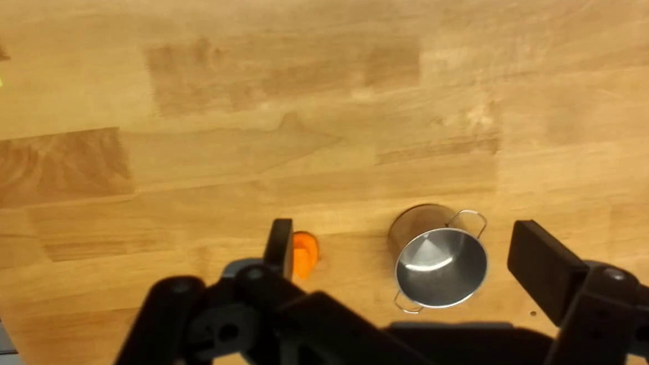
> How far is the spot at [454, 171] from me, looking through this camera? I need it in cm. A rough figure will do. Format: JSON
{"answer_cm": 44}
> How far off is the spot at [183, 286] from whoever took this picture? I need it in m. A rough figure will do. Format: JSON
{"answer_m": 0.11}
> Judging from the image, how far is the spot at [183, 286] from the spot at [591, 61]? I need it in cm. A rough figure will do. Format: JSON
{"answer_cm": 45}
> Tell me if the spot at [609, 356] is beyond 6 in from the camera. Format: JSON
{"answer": false}
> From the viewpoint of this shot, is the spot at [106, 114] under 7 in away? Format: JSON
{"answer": false}
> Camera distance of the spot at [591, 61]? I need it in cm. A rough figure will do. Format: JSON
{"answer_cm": 40}
